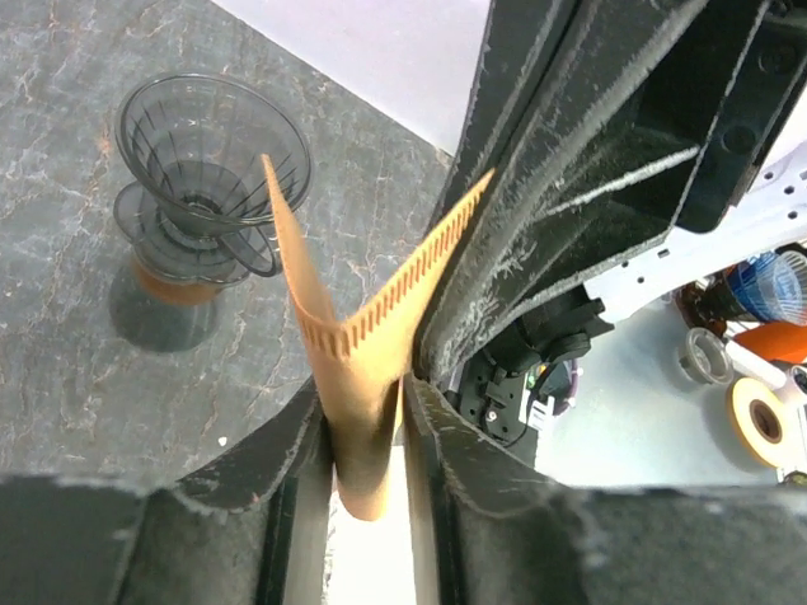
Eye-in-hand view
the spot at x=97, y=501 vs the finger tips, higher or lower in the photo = lower
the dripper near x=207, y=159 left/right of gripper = left
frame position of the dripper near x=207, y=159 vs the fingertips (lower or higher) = higher
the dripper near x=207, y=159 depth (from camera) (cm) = 33.0
